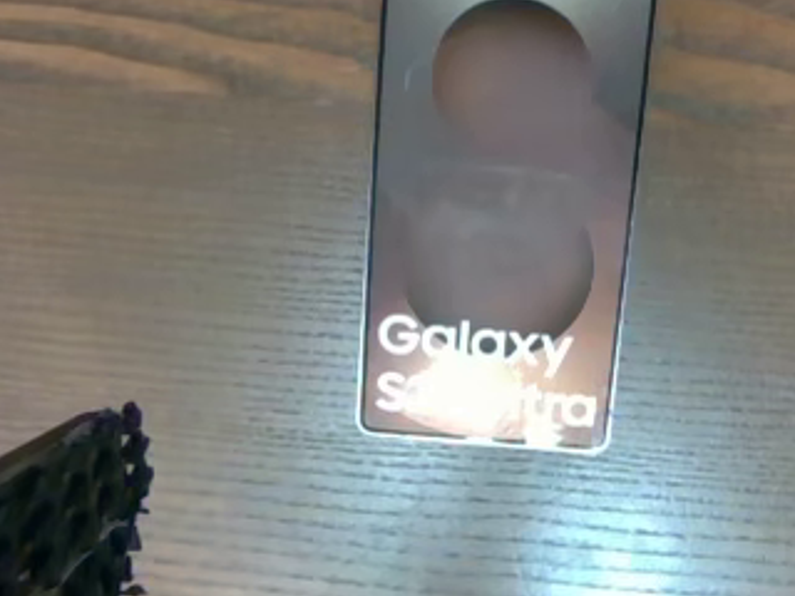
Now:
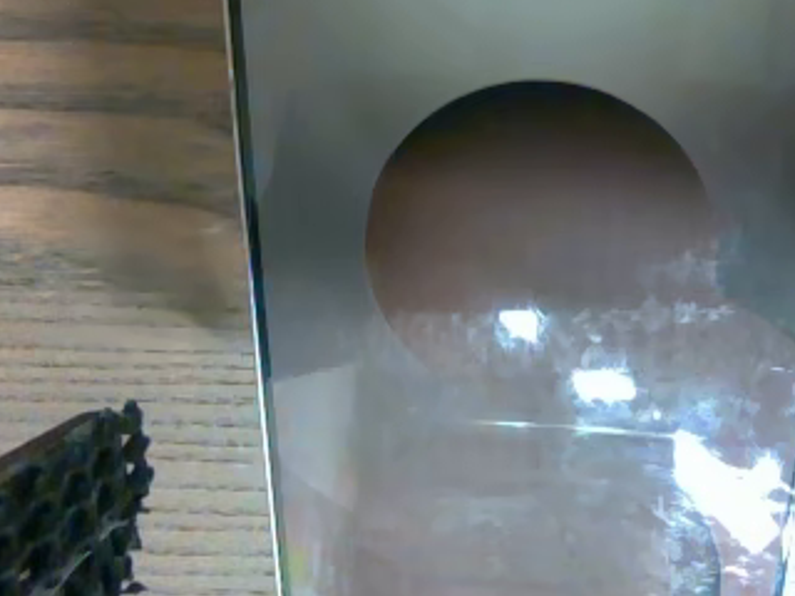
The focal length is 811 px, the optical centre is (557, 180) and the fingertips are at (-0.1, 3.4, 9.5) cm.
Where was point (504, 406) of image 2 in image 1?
[491, 160]
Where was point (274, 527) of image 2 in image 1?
[368, 237]
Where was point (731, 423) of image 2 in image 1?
[599, 173]
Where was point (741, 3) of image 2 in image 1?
out of view
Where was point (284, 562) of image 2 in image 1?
[374, 258]
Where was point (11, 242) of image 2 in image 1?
[254, 71]
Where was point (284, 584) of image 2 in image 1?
[366, 272]
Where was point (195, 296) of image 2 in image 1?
[339, 104]
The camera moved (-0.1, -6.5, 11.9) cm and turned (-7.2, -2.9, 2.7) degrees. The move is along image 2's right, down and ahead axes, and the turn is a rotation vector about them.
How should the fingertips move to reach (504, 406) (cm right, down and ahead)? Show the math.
Same point in image 1: (491, 160)
Lens distortion: small
With the camera's turn undone = (491, 160) rotated by (7.2, 2.9, -2.7) degrees = (528, 60)
Disparity in y = 60 - 406 = -346 px
Pixels from centre = 60 - 180 = -120 px
Depth = (focal length * move down - pixels from centre * move ahead) / disparity = (811 * (-6.5) - (-120) * 11.9) / (-346) = (-5271.5 - (-1428)) / (-346) = -3843.5 / (-346) = 11.1 cm
Right of the camera = (x - centre x) * depth / focal length = (504 - 557) * 11.1 / 811 = -0.7 cm
Down from the camera = (y - centre y) * depth / focal length = (406 - 180) * 11.1 / 811 = 3.1 cm
From the fingertips = (right, down, depth) - fingertips = (-0.7, 3.1, 11.1) - (-0.1, 3.4, 9.5) = (-0.6, -0.3, 1.6) cm
Between the fingers? no
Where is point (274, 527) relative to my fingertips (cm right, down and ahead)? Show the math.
Same point in image 1: (368, 237)
Lens distortion: small
With the camera's turn undone = (368, 237) rotated by (7.2, 2.9, -2.7) degrees = (412, 143)
Disparity in y = 143 - 527 = -384 px
Pixels from centre = 143 - 180 = -37 px
Depth = (focal length * move down - pixels from centre * move ahead) / disparity = (811 * (-6.5) - (-37) * 11.9) / (-384) = (-5271.5 - (-440.3)) / (-384) = -4831.2 / (-384) = 12.6 cm
Right of the camera = (x - centre x) * depth / focal length = (274 - 557) * 12.6 / 811 = -4.4 cm
Down from the camera = (y - centre y) * depth / focal length = (527 - 180) * 12.6 / 811 = 5.4 cm
From the fingertips = (right, down, depth) - fingertips = (-4.4, 5.4, 12.6) - (-0.1, 3.4, 9.5) = (-4.3, 2.0, 3.1) cm
Between the fingers? no
